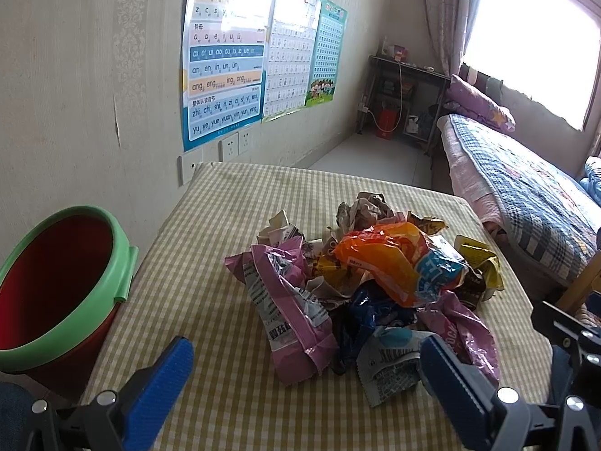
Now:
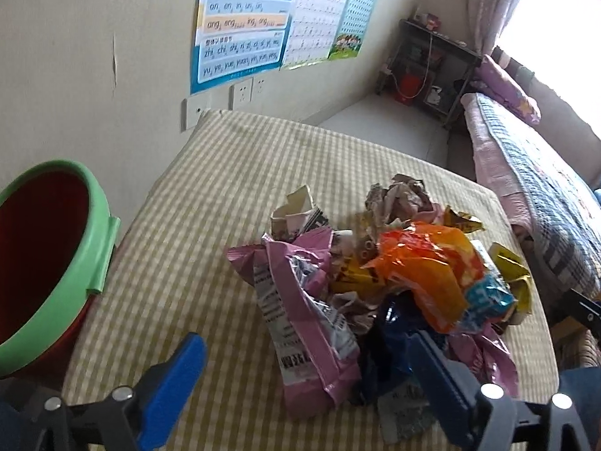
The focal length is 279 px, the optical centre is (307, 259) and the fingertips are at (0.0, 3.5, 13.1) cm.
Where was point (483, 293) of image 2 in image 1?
[431, 263]
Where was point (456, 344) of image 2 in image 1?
[426, 319]
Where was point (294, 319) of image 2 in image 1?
[274, 297]
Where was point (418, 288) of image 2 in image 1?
[374, 268]
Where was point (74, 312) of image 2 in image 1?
[103, 315]
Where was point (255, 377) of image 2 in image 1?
[252, 357]
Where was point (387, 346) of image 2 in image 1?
[356, 316]
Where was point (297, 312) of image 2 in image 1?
[277, 293]
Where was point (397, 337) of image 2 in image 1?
[363, 309]
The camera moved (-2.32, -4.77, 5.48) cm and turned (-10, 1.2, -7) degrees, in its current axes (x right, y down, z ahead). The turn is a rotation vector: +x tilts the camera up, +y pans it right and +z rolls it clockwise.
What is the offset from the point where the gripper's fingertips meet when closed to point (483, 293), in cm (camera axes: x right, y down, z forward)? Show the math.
Match in image 1: (431, 263)
Lens distortion: noticeable, but triangulation still works here
Without the rotation = (431, 263) rotated by (10, -1.2, 7) degrees = (427, 229)
Parallax in y = 229 - 293 = -64 px
Pixels from centre = 229 - 259 = -30 px
Depth = (focal length * move down - pixels from centre * move ahead) / parallax = (279 * (-4.77) - (-30) * 5.48) / (-64) = (-1330.83 - (-164.4)) / (-64) = -1166.43 / (-64) = 18.2 cm
Right of the camera ≈ 13.4 cm
Down from the camera ≈ 2.6 cm
From the fingertips = (right, down, depth) - fingertips = (13.4, 2.6, 18.2) - (0.0, 3.5, 13.1) = (13.4, -0.9, 5.1) cm
Is that point where the fingertips would close? no
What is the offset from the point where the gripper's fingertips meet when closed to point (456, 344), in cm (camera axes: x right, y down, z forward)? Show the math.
Match in image 1: (426, 319)
Lens distortion: too large to triangulate
Depth ≈ 22.0 cm
Right of the camera ≈ 13.5 cm
Down from the camera ≈ 7.7 cm
From the fingertips = (right, down, depth) - fingertips = (13.5, 7.7, 22.0) - (0.0, 3.5, 13.1) = (13.5, 4.2, 8.9) cm
Is that point where the fingertips would close? no
